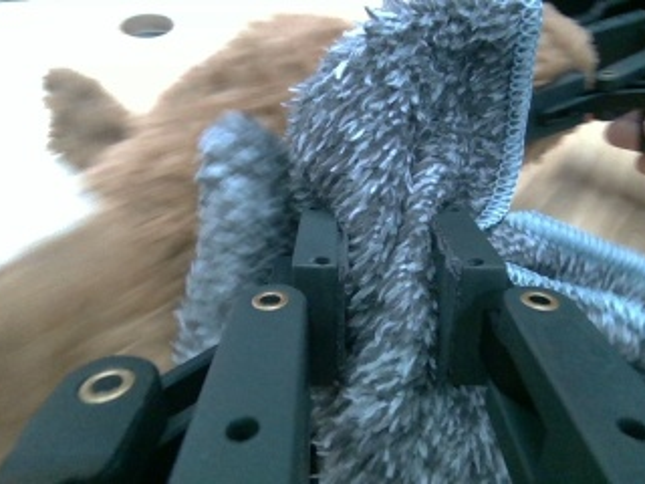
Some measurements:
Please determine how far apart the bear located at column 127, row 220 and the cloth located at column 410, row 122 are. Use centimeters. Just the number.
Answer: 7.6
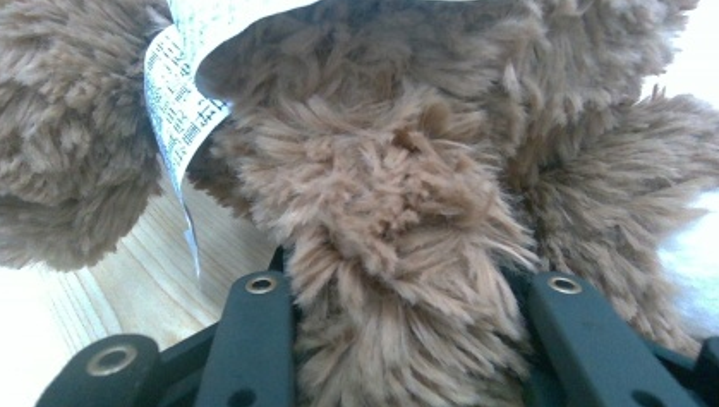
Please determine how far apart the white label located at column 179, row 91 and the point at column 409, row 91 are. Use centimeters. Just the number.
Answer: 5.3
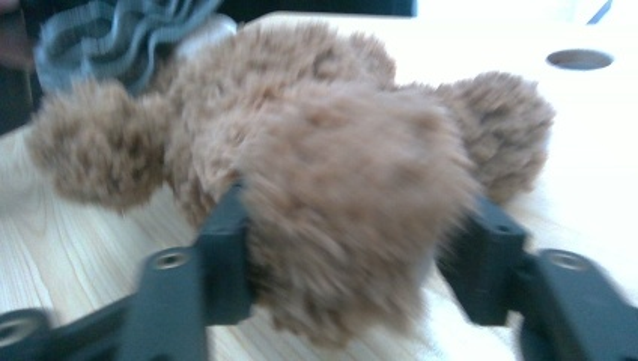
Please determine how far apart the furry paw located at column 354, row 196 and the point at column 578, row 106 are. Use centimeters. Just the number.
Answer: 27.0
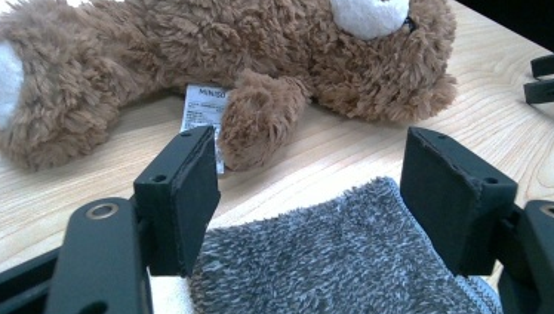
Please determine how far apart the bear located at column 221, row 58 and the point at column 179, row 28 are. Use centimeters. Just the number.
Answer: 3.0
